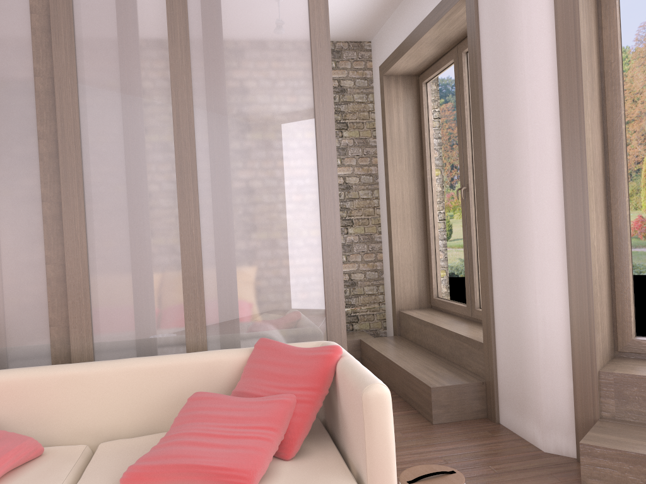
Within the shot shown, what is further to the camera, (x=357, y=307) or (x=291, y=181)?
(x=357, y=307)

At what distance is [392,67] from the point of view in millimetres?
5135

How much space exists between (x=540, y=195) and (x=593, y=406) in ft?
3.69

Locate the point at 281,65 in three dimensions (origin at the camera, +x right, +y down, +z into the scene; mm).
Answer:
(-208, -889, 2810)

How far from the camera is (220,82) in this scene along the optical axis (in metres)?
2.75

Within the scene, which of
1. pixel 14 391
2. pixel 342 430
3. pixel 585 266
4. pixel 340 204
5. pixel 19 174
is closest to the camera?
pixel 342 430

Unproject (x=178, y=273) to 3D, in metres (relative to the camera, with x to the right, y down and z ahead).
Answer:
(-0.71, 0.16, 2.77)

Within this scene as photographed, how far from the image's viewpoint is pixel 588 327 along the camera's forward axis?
2.86 metres

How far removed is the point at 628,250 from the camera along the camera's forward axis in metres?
3.07

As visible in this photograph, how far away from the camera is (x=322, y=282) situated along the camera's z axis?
9.36ft

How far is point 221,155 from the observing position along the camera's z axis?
2.76 meters

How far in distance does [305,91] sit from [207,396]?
1.55 m

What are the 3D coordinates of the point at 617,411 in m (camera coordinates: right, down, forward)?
(1.49, 0.86, 2.82)

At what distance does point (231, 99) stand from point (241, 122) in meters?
0.12

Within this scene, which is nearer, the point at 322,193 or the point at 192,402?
the point at 192,402

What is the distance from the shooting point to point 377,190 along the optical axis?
5.84 m

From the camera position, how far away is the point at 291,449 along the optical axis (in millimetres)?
2044

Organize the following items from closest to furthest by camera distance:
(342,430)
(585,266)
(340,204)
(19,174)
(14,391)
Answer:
1. (342,430)
2. (14,391)
3. (19,174)
4. (585,266)
5. (340,204)

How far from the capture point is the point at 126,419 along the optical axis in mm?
2428

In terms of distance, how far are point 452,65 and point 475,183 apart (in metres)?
1.55

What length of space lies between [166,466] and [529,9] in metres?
2.82

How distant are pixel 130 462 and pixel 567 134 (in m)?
2.55

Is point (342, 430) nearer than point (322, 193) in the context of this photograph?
Yes
